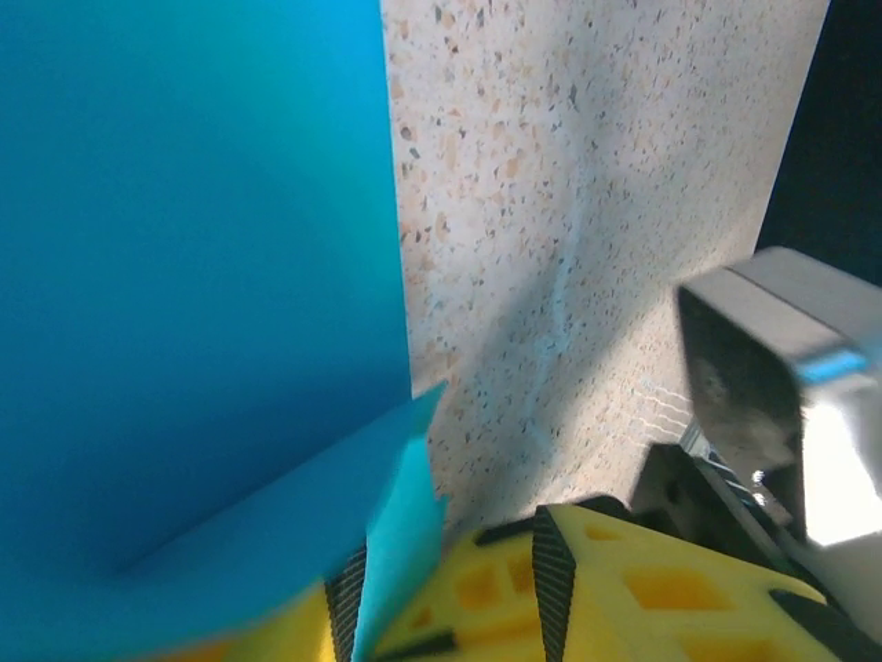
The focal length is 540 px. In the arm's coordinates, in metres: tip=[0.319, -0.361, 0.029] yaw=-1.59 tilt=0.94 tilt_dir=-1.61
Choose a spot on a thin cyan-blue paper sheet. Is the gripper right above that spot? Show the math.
Thin cyan-blue paper sheet: pixel (203, 334)
Spot straight below the gripper: (381, 487)
Error right in the picture ≈ -0.025 m
Error up in the picture ≈ 0.044 m
Picture right, in the arm's axes = (cos(yaw), sin(yaw)) = (cos(-1.59), sin(-1.59)) = (-0.019, -1.000)
Picture up, in the arm's axes = (-sin(yaw), cos(yaw)) = (1.000, -0.019)
Move = error right × picture right + error up × picture up = -0.025 × (-0.019, -1.000) + 0.044 × (1.000, -0.019) = (0.044, 0.024) m
New position = tip + move = (0.319, -0.361) + (0.044, 0.024) = (0.363, -0.337) m
Length of the move = √(0.044² + 0.024²) = 0.050 m
Lined up (within 0.02 m)? 0.050 ≥ 0.02, so no
